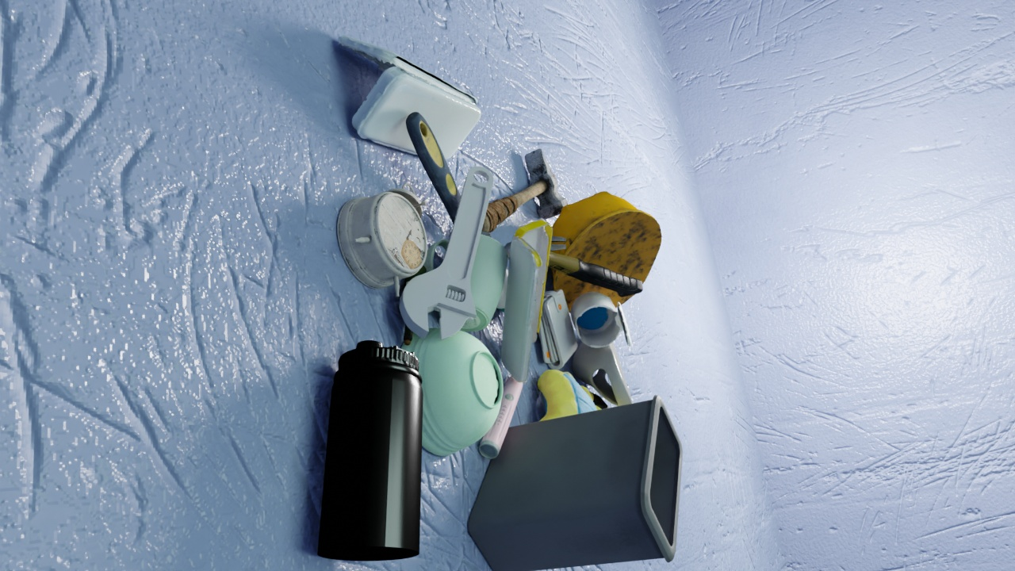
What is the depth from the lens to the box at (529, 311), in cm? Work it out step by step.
Opposite edges: (537, 220), (517, 382)
Actual size parallel to the image plane ≈ 21.8 cm
Size in the image = √((537 - 517)² + (382 - 220)²) = 163 px
Focal length ≈ 730 px
Depth = focal length · actual size / size in the image = 730 · 21.8 / 163 = 97.6 cm
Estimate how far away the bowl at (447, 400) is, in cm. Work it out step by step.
Opposite edges: (436, 329), (436, 455)
Actual size parallel to the image plane ≈ 14.5 cm
Size in the image = 455 - 329 = 126 px
Depth = focal length · actual size / size in the image = 730 · 14.5 / 126 = 84.0 cm
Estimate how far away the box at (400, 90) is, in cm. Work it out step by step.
Opposite edges: (339, 37), (450, 158)
Actual size parallel to the image plane ≈ 20.7 cm
Size in the image = √((450 - 339)² + (158 - 37)²) = 164 px
Depth = focal length · actual size / size in the image = 730 · 20.7 / 164 = 92.1 cm
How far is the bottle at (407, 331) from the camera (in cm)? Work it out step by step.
Opposite edges: (421, 267), (407, 345)
Actual size parallel to the image plane ≈ 9.1 cm
Size in the image = √((421 - 407)² + (345 - 267)²) = 79 px
Depth = focal length · actual size / size in the image = 730 · 9.1 / 79 = 84.1 cm
